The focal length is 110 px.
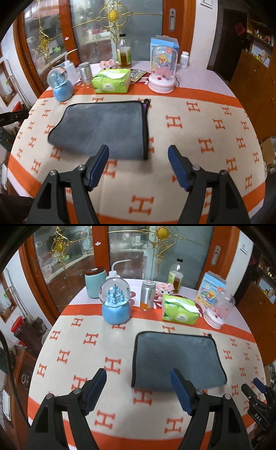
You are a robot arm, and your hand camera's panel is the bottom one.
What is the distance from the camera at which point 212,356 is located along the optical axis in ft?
0.962

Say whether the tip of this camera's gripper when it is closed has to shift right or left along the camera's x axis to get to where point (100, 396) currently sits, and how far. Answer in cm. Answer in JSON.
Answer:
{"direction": "left", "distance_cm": 9.5}

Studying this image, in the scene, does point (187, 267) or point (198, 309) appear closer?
point (198, 309)

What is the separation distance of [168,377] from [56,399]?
243 millimetres

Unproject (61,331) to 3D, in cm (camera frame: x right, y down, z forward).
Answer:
(-29.9, -4.6, 34.0)

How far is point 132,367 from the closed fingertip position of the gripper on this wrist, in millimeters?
130

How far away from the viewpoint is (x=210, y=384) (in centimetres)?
23.9

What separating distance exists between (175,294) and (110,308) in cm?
37.9

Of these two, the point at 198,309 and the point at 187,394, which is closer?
the point at 187,394

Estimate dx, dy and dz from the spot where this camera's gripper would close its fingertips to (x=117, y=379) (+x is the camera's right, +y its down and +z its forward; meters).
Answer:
(-0.053, 0.061, 0.133)

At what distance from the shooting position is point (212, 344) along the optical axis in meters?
0.321

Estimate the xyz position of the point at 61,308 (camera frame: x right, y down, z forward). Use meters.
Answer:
(-0.846, -0.379, 0.912)

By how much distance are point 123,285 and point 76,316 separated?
0.793 feet

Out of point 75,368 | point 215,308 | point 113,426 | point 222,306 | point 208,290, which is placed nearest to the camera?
point 113,426

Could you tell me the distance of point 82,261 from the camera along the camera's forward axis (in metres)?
1.218

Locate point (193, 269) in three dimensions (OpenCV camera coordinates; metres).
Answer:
(0.369, -0.485, 0.498)

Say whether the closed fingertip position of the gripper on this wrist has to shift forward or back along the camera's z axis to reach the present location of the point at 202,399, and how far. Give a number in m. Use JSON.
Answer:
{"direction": "back", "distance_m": 0.068}

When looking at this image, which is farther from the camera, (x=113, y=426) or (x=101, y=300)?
(x=101, y=300)

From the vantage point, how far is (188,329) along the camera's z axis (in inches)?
14.55

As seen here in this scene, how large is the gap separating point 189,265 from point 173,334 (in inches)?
21.09

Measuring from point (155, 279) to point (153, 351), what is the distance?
0.563 meters

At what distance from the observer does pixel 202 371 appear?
10.44 inches

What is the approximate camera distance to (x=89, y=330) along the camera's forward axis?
1.135 feet

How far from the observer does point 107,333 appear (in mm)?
341

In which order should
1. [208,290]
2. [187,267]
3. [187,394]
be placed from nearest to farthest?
1. [187,394]
2. [208,290]
3. [187,267]

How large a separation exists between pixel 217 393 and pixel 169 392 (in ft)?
0.580

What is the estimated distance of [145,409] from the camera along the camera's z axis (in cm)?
22.3
